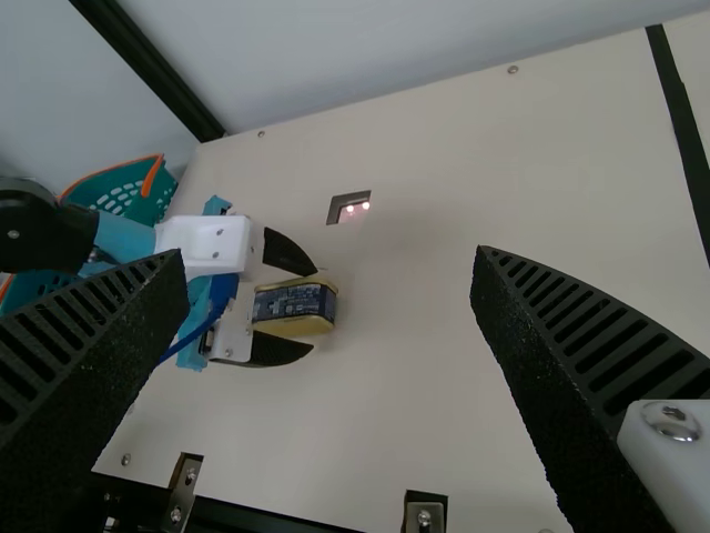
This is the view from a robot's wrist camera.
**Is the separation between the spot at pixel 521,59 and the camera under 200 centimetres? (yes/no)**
Yes

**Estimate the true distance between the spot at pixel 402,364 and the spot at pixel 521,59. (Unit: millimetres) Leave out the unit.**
504

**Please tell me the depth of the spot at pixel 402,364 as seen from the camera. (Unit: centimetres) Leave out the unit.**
45.4

